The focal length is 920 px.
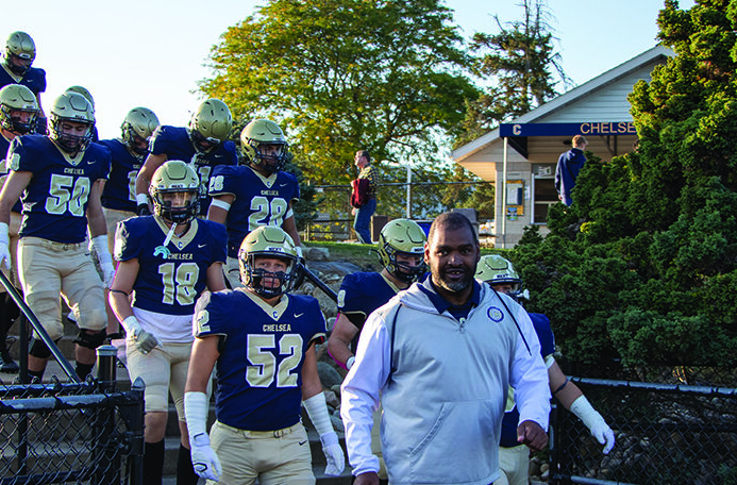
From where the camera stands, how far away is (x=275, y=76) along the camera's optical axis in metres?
35.2

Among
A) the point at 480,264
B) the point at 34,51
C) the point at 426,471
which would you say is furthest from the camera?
the point at 34,51

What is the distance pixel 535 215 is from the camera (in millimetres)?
23911

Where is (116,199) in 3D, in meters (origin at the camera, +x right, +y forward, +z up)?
(-2.38, 8.57, 0.41)

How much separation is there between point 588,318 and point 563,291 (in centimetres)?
27

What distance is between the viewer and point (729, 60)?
7.90m

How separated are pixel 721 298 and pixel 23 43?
705 centimetres

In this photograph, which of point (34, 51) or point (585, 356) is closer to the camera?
point (585, 356)

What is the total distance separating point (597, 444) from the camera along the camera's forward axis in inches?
273

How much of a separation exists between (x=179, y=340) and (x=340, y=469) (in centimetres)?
139

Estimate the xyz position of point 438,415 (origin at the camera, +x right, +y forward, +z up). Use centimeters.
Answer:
(29, 383, -72)

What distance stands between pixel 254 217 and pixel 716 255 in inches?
134

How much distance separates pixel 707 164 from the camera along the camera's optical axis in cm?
748

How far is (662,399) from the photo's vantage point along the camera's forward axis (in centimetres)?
659

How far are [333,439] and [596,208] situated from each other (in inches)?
164

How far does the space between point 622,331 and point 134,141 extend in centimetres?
473

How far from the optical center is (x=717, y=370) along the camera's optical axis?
7.03 metres

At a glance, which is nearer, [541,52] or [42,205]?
[42,205]

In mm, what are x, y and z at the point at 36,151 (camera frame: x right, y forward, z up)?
(-2337, 6359, 644)

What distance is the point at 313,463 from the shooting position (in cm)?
659

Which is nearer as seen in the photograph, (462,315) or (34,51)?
(462,315)

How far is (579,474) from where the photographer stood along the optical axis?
6.12 metres

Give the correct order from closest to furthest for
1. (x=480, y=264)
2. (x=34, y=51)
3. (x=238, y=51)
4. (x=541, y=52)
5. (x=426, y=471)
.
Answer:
(x=426, y=471), (x=480, y=264), (x=34, y=51), (x=238, y=51), (x=541, y=52)
